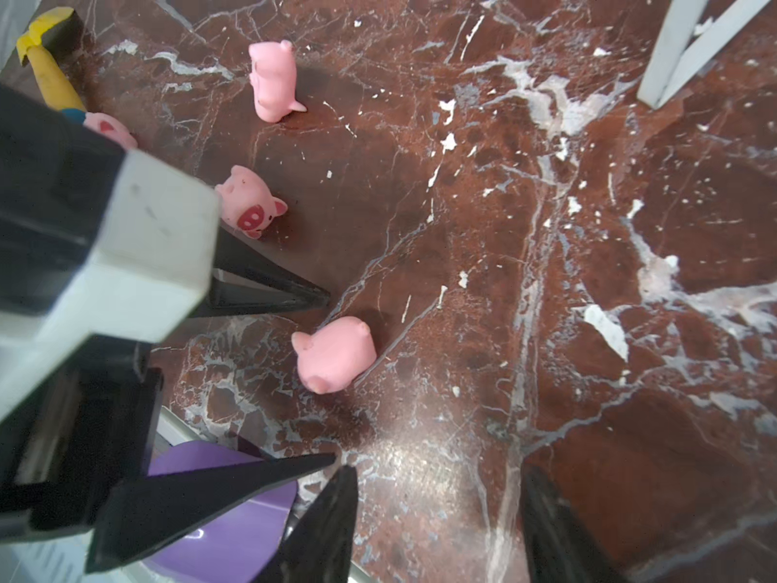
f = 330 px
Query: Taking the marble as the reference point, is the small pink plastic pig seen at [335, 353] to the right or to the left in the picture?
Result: Left
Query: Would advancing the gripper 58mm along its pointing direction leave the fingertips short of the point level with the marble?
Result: Yes
